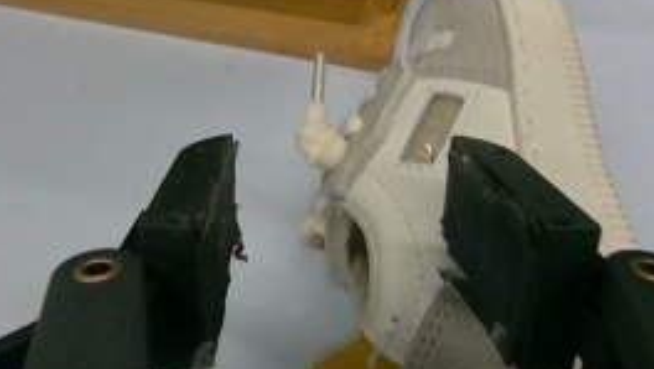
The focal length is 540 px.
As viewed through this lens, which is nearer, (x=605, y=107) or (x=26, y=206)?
(x=26, y=206)

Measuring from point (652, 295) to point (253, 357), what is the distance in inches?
4.67

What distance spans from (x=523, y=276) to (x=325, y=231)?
101mm

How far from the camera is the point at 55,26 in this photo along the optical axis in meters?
0.267

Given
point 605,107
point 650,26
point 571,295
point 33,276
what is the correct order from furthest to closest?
point 650,26 → point 605,107 → point 33,276 → point 571,295

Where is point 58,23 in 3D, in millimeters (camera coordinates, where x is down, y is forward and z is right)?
(-84, 268, -141)

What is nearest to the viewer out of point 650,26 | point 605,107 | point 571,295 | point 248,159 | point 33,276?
point 571,295

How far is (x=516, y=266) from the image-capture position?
0.077 metres

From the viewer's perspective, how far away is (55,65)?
24.6 centimetres

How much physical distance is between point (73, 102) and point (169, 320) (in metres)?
0.188

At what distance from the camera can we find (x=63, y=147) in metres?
0.212

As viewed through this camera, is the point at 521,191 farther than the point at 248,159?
No

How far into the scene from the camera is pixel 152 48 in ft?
0.839

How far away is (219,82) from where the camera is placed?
0.785ft

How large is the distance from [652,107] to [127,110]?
0.223 m

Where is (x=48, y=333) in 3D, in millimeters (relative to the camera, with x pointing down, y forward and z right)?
(16, 56, -30)

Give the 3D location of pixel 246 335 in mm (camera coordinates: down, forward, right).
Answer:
(45, 165, -25)

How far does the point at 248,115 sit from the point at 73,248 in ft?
0.285

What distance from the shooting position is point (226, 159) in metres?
0.091

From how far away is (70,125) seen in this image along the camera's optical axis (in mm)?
221

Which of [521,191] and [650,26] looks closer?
[521,191]

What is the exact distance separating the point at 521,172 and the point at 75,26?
255 millimetres

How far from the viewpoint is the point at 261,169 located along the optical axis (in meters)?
0.207
